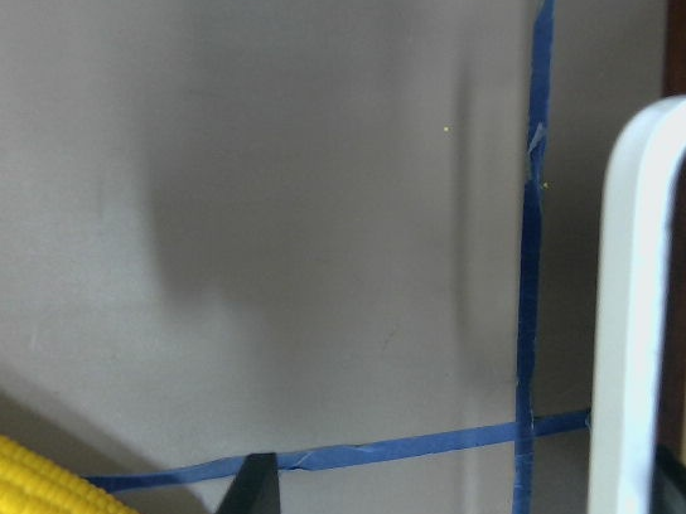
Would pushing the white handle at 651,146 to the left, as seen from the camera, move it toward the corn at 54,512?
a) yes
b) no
a)
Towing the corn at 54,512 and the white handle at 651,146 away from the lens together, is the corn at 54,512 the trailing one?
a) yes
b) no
b)
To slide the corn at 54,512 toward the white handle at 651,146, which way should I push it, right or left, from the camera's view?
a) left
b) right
b)
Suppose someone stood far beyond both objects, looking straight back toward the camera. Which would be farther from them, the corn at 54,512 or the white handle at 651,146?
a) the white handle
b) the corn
a)
